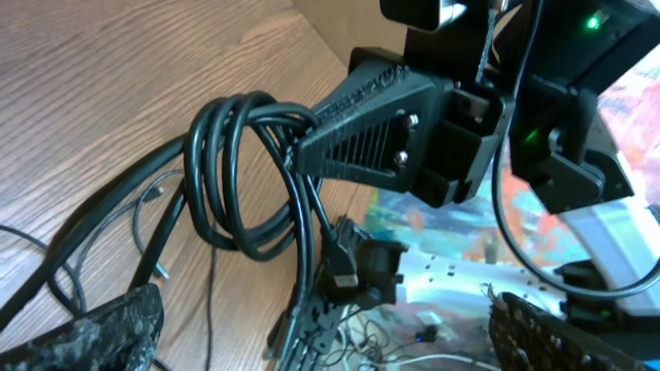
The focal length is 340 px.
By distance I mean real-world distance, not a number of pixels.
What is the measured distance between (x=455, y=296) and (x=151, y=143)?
452mm

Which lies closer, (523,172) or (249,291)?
(523,172)

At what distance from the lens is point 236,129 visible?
4.58 inches

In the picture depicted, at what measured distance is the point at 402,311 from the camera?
1.719 meters

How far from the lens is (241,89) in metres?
0.612

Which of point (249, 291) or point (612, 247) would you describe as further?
point (249, 291)

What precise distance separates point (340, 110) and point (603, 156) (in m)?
0.200

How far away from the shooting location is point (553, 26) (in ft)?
0.624

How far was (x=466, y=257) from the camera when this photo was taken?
125.7 centimetres

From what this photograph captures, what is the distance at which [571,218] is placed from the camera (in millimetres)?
280

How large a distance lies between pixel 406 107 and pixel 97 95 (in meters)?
0.444

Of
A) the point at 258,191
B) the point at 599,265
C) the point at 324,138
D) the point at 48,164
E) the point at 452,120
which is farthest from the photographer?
the point at 258,191

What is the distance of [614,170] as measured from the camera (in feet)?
0.779

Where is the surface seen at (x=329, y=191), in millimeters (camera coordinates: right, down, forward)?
(-4, 10, 678)

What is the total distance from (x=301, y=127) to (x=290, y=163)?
17 millimetres

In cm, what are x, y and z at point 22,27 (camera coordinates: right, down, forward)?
(-37.4, -19.2, 40.3)

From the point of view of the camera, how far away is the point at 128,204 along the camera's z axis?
41.5 centimetres
